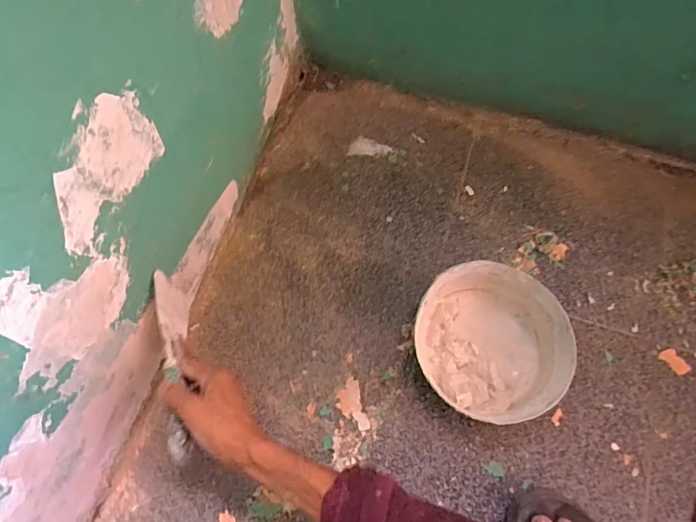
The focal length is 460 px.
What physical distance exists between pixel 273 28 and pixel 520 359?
0.564 meters

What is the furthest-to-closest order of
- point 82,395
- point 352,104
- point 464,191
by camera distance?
point 352,104, point 464,191, point 82,395

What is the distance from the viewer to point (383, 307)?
24.75 inches

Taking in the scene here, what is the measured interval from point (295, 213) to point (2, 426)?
42.6 cm

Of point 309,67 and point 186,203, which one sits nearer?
point 186,203

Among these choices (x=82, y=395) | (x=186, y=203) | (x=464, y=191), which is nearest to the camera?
(x=82, y=395)

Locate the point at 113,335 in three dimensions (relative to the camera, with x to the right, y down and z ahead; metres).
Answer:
(-0.239, 0.075, 0.464)

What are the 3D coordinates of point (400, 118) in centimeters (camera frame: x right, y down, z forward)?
(8.6, -23.5, 75.0)

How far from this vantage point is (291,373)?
1.951ft

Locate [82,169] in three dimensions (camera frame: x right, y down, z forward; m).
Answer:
(-0.213, -0.074, 0.365)

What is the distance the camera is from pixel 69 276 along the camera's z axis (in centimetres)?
38.4

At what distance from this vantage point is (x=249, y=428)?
1.455 ft

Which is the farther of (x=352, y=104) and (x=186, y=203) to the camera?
(x=352, y=104)

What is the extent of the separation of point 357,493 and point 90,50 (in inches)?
15.90

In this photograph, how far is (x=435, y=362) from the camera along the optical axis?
58.3 centimetres

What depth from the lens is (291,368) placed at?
597 mm

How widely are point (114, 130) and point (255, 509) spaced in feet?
1.437

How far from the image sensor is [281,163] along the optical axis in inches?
28.07

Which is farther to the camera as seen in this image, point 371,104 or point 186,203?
point 371,104

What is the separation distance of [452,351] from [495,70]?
468mm

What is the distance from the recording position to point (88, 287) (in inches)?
16.10

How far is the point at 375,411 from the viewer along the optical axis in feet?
1.890

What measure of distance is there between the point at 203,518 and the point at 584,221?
0.644 meters
